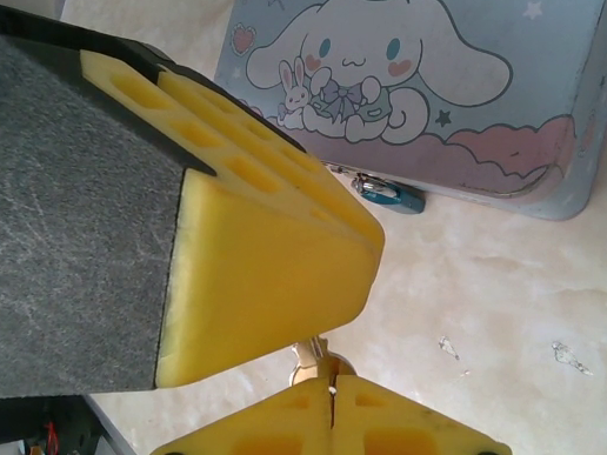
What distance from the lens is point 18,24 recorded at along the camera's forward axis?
0.089 meters

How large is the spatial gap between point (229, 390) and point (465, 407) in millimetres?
164

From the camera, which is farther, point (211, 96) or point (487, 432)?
point (487, 432)

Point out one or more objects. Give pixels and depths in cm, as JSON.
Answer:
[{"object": "light-blue cartoon tin box", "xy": [459, 69], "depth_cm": 15.2}]

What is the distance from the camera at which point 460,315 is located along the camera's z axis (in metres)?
0.217

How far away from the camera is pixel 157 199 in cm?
6.6

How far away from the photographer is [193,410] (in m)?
0.336

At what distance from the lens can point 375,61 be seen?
0.575 ft

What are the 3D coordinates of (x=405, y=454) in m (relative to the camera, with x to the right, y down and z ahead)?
(0.016, 0.035, 0.070)

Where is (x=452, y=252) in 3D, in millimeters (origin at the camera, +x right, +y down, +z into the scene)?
(73, 12, 223)

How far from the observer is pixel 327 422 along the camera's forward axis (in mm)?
72

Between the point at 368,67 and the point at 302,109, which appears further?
the point at 302,109

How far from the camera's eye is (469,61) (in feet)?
0.492

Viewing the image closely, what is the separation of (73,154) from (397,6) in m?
0.145

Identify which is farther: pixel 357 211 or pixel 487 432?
pixel 487 432

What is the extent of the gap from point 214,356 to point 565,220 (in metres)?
0.173

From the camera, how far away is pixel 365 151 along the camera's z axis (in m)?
0.174

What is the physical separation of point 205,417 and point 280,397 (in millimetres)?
274
